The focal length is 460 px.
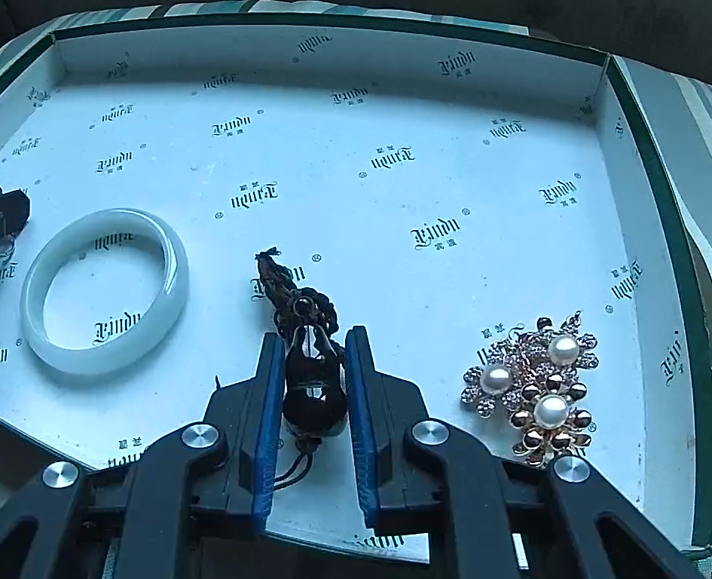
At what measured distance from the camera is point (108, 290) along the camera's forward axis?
0.150m

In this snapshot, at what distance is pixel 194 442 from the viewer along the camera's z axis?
3.04 inches

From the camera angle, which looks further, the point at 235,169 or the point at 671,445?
the point at 235,169

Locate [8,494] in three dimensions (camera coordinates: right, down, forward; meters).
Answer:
(-0.110, 0.072, 0.108)

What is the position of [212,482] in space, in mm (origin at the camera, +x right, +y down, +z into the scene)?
(-24, 34, 73)

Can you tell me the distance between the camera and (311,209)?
0.169 m

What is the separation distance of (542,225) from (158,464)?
0.150 metres

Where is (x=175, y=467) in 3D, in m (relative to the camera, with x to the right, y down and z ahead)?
(-0.030, 0.031, 0.070)

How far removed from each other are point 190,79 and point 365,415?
20.9 cm

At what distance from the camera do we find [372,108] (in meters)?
0.201

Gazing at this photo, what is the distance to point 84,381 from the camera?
13.1cm

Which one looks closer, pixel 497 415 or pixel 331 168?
pixel 497 415

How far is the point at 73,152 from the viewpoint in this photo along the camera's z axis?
191 millimetres

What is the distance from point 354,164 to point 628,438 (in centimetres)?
14.4

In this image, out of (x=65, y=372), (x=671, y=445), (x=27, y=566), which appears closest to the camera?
(x=27, y=566)

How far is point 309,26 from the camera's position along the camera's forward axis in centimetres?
19.5

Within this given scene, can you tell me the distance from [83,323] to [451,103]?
0.185m

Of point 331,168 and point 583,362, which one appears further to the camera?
point 331,168

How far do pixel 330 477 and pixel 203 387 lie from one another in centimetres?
4.7

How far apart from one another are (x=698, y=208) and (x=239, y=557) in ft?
0.813

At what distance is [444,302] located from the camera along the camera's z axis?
0.148m

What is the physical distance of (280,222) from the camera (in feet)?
0.545

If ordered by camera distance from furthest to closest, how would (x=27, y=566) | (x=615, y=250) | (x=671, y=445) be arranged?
(x=615, y=250)
(x=671, y=445)
(x=27, y=566)
